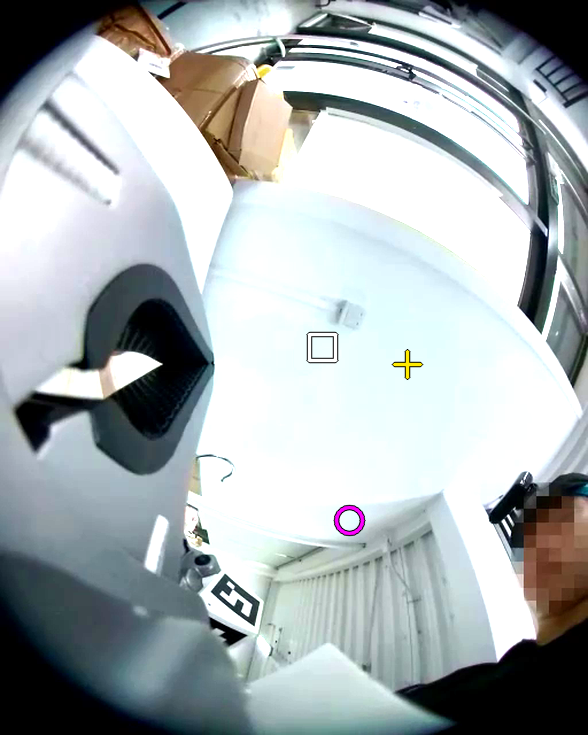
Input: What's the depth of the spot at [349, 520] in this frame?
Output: 42.5 inches.
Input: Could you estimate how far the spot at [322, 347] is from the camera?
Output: 25.0 inches.
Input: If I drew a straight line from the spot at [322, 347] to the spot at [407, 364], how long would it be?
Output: 13.6 inches.
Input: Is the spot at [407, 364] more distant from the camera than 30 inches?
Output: No.
